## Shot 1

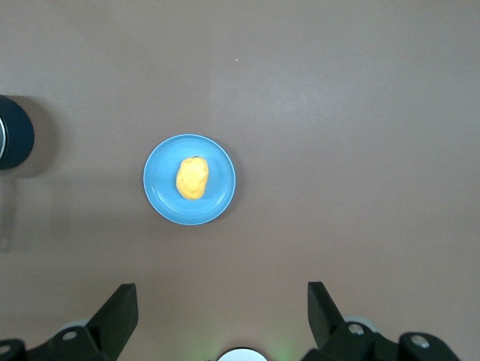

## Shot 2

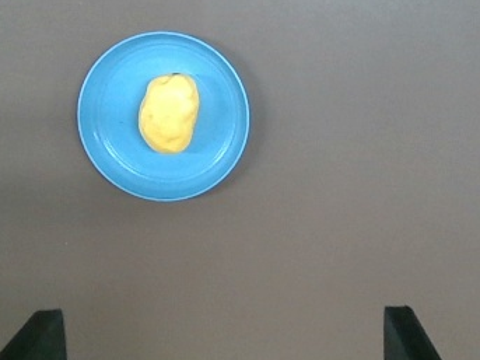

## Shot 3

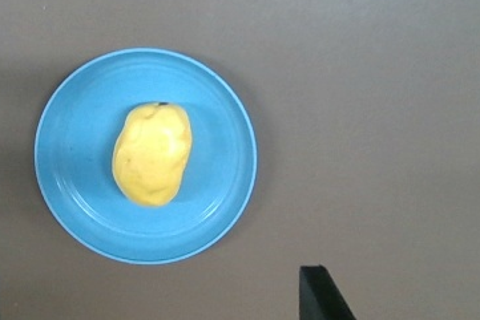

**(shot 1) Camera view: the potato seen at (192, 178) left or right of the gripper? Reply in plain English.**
Left.

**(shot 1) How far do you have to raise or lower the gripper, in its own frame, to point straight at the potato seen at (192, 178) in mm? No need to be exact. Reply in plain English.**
I'd say 16 mm up.

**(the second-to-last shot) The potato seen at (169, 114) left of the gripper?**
yes

